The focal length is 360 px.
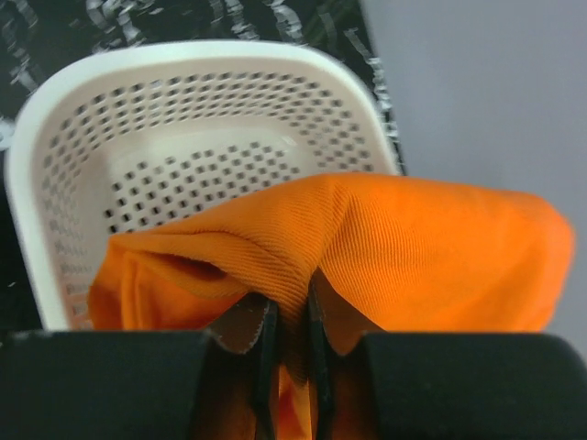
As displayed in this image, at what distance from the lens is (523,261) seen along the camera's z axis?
206 millimetres

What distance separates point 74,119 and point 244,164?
0.135 metres

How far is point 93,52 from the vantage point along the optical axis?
0.888 ft

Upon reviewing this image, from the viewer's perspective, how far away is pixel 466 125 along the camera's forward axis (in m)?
0.366

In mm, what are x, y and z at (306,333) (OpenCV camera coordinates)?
(3, 33, 109)

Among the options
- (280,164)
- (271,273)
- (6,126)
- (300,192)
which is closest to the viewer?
(271,273)

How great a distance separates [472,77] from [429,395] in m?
0.390

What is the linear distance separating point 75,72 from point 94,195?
94 millimetres

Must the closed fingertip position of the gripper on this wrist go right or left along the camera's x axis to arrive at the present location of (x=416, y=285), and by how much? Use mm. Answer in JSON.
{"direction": "right", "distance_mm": 59}

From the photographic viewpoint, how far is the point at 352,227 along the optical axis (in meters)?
0.156

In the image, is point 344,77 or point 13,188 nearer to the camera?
point 13,188

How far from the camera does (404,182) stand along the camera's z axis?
0.184 metres

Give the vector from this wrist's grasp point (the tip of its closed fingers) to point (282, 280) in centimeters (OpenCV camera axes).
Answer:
(-0.3, -0.2, -3.9)

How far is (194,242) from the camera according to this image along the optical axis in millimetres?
129

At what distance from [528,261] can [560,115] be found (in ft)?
0.543

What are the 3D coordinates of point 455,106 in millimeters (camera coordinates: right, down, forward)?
(165, -122, 371)

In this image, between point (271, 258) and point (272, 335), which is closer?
point (272, 335)

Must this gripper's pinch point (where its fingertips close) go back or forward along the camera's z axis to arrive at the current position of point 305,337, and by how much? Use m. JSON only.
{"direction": "back", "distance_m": 0.040}

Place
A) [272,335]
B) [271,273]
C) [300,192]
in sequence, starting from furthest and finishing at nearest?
[300,192] → [271,273] → [272,335]

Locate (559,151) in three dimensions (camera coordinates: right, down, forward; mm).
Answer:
(223, -61, 301)

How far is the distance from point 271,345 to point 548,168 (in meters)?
0.332

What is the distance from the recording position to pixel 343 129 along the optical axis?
29.6 centimetres

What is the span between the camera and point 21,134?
17.3 centimetres

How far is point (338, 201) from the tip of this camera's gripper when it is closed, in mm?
36

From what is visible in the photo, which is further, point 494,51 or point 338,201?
point 494,51

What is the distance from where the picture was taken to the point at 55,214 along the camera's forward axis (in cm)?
19.4

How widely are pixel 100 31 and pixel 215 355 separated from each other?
0.321 m
